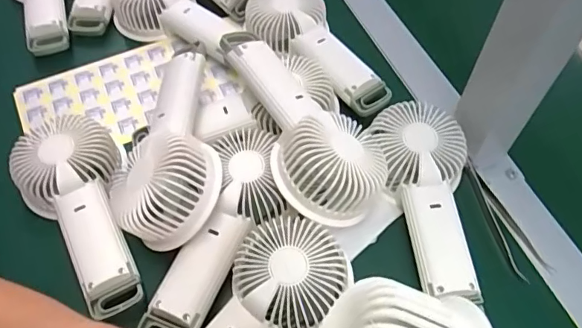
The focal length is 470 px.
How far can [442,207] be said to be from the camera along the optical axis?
359mm

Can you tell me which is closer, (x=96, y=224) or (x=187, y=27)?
(x=96, y=224)

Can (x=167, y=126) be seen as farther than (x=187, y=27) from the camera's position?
No

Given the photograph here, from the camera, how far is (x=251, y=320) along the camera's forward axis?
1.042 feet

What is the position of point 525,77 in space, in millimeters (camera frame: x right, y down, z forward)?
(164, -60, 330)

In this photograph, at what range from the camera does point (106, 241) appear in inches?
13.85

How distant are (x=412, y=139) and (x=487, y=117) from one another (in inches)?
2.32

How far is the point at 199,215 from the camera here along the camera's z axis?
0.34m

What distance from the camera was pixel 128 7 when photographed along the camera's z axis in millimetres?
488

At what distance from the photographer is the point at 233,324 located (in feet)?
1.04

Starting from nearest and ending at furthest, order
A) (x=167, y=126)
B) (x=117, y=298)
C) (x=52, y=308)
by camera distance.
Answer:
(x=52, y=308) < (x=117, y=298) < (x=167, y=126)

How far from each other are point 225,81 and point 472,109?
9.15 inches

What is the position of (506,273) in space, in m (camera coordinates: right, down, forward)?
(0.161, 0.081, 0.351)

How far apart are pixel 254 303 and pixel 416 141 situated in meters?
0.18

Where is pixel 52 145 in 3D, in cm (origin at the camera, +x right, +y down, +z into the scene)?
(-19.3, -1.5, 38.2)

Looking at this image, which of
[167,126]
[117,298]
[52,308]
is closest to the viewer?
[52,308]

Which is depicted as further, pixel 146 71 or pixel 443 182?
pixel 146 71

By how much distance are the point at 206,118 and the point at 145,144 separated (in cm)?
6.5

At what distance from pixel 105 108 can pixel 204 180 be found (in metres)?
0.17

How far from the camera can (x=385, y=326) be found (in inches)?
6.06

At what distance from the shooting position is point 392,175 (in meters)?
0.37

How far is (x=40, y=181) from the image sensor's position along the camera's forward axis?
0.37 m

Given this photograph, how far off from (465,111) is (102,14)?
0.38 metres
